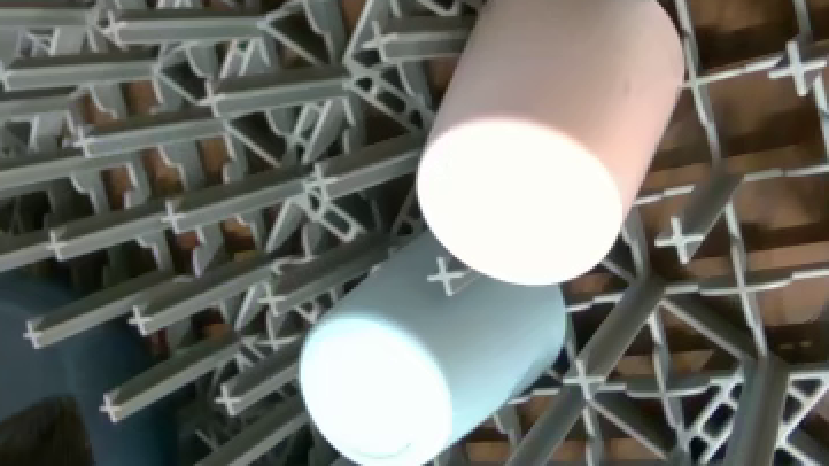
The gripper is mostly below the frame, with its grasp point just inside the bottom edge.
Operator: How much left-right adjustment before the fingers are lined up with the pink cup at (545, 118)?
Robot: right: 1.5 cm
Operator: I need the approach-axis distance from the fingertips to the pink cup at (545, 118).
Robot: 10.6 cm
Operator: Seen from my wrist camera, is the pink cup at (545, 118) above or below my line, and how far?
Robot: up: 0.8 cm
